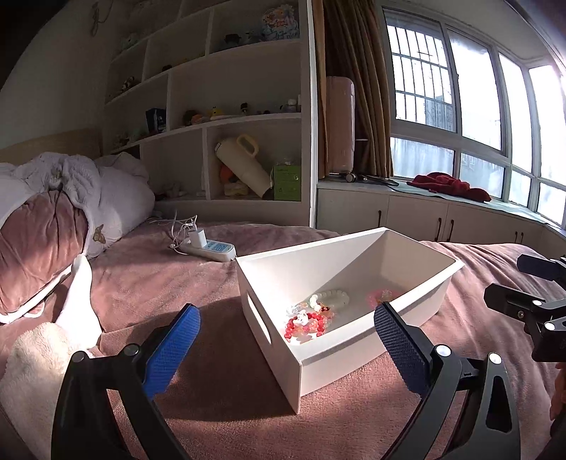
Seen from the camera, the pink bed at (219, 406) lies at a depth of 6.9 in.
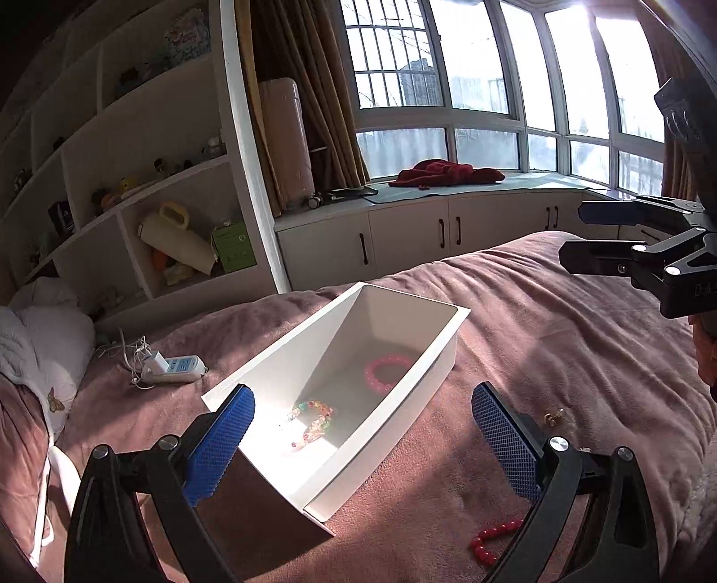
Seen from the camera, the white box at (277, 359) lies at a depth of 13.0 in.
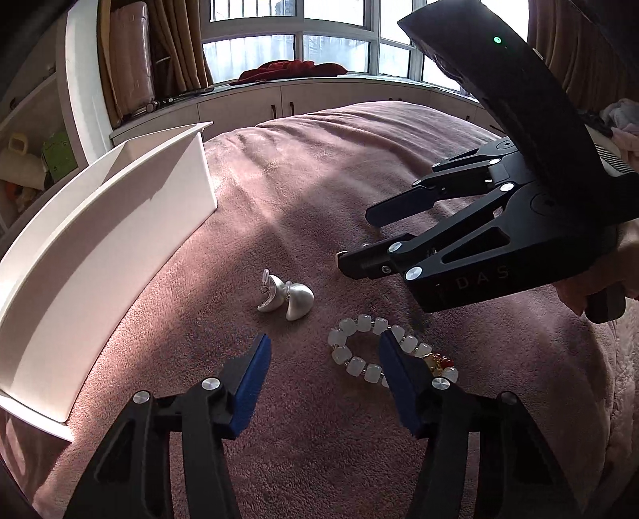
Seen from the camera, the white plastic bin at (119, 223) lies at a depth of 5.3 in.
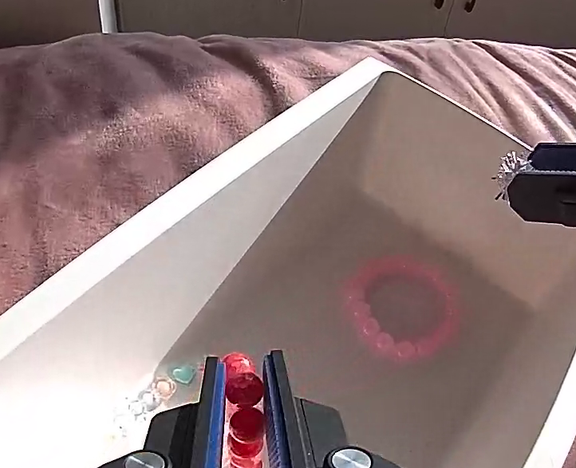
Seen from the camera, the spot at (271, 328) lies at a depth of 10.7 in.
